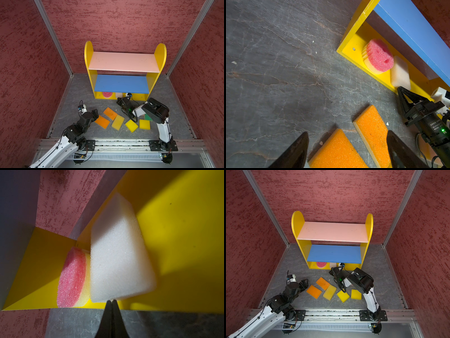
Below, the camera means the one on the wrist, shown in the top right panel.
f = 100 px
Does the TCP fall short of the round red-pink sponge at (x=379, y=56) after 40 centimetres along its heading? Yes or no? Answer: No
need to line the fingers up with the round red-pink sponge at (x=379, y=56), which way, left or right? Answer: Relative to my fingers, the round red-pink sponge at (x=379, y=56) is on my right.
